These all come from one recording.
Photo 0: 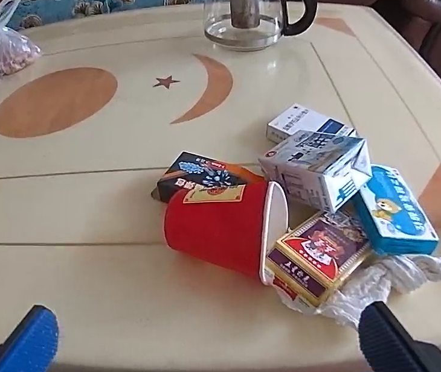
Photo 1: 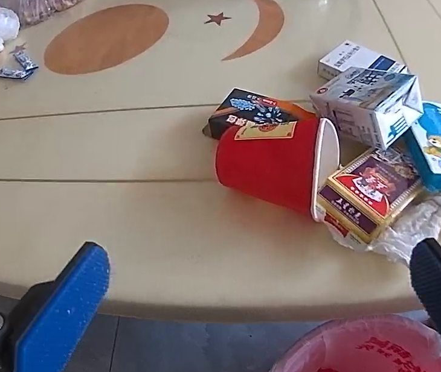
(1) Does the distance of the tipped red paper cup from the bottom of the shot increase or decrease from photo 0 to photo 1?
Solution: increase
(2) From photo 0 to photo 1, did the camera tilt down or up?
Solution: down
